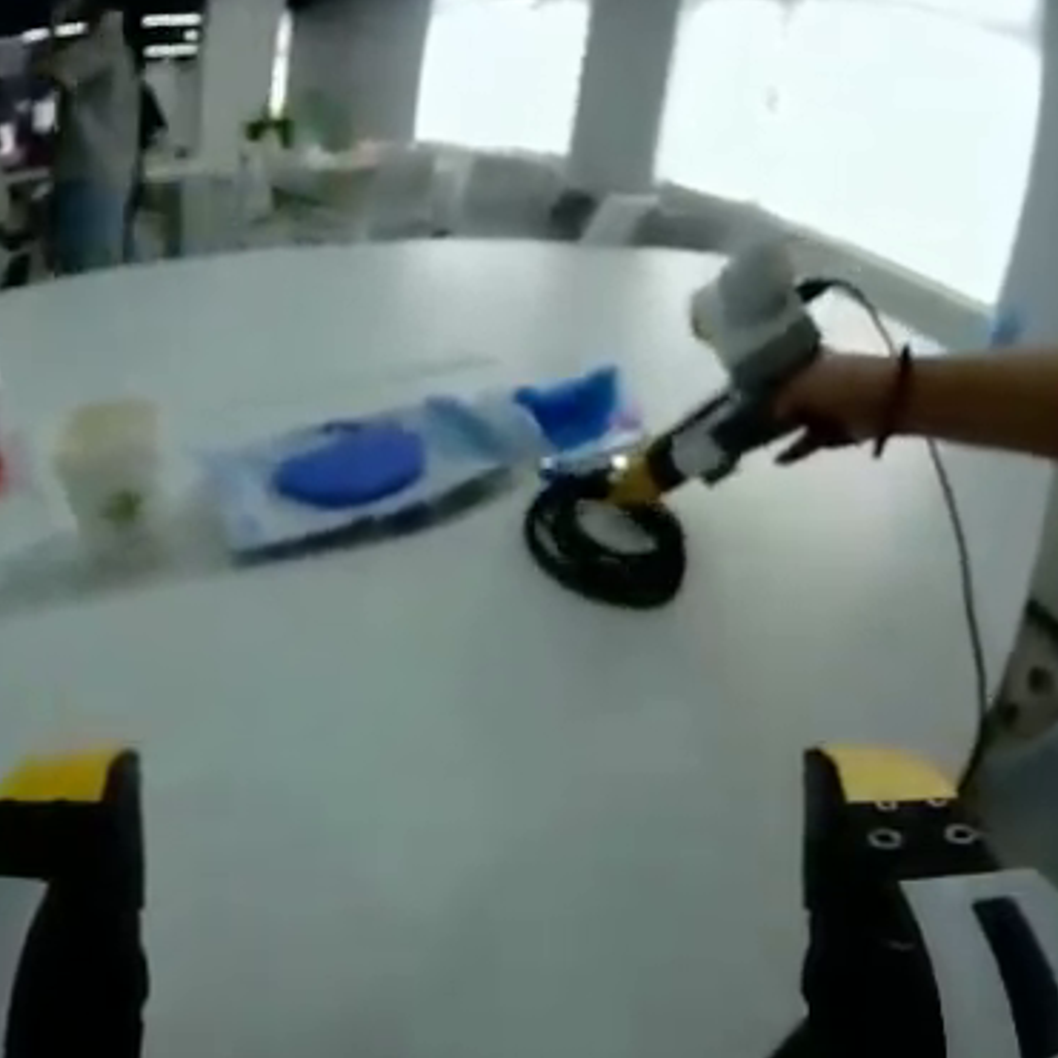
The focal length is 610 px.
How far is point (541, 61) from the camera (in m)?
2.926
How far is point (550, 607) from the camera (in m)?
0.337
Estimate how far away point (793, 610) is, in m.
0.355
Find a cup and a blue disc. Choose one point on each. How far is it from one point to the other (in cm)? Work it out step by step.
Cup: at (110, 436), depth ≈ 28.9 cm
Blue disc: at (364, 464), depth ≈ 41.0 cm
Gap in the image plane ≈ 12.5 cm
Depth gap = 41.0 - 28.9 = 12.1 cm
Straight-line distance = √(gap in the image plane² + depth gap²) = √(12.5² + 12.1²) = 17.4 cm
